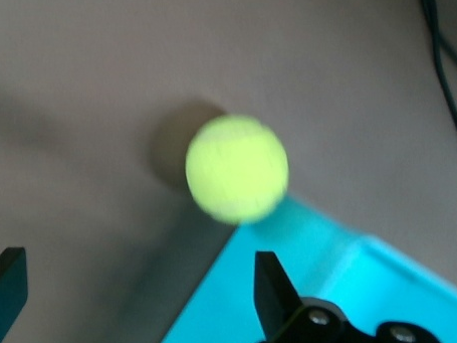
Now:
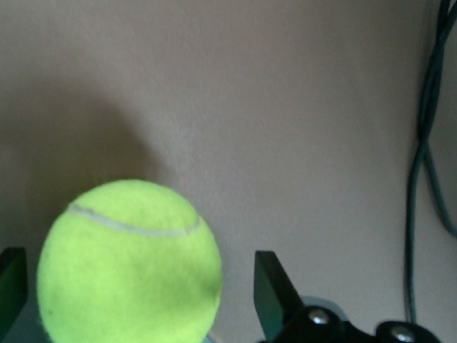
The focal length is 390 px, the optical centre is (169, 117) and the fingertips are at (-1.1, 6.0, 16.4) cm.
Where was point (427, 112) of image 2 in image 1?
[430, 11]
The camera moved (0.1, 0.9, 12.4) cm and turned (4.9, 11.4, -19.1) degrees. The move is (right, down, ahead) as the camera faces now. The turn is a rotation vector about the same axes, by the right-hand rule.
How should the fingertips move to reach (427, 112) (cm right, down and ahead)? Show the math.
Match in image 1: (430, 11)
Lens distortion: small
Without the rotation = (430, 11) rotated by (-4.9, -11.4, 19.1) degrees = (341, 123)
Shift in x = 341 − 427 = -86 px
Pixels from centre = 341 − 169 = 172 px
Depth = (focal length × move right − pixels from centre × move ahead) ÷ shift = (390 × 0.1 − 172 × 12.4) ÷ (-86) = (39 − 2132.8) ÷ (-86) = -2093.8 ÷ (-86) = 24.3 cm
Right of the camera ≈ 16.3 cm
Down from the camera ≈ -0.3 cm
From the fingertips = (right, down, depth) − fingertips = (16.3, -0.3, 24.3) − (-1.1, 6.0, 16.4) = (17.4, -6.3, 7.9) cm
Between the fingers? no
